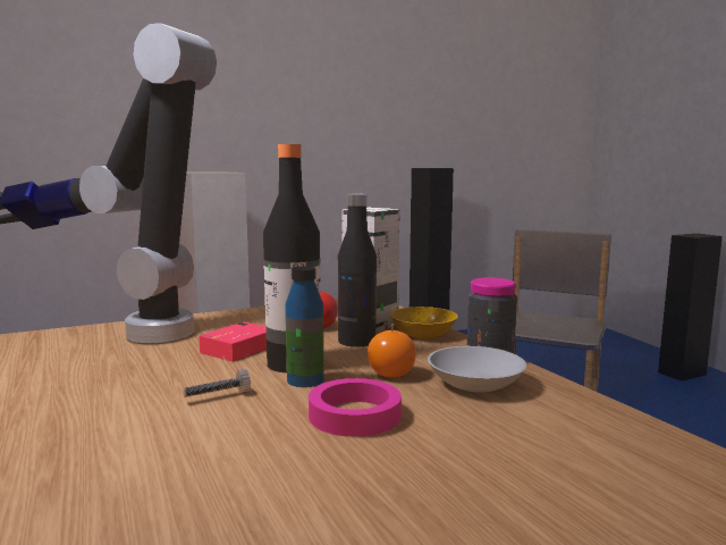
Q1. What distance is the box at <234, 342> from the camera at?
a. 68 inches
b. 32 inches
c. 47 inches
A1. b. 32 inches

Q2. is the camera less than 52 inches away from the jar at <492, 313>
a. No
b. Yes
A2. b. Yes

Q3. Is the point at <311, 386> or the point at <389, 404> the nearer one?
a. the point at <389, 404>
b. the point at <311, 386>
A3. a. the point at <389, 404>

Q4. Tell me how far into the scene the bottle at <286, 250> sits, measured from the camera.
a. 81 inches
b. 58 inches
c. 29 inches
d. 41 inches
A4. c. 29 inches

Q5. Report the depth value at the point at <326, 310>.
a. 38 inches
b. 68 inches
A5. a. 38 inches

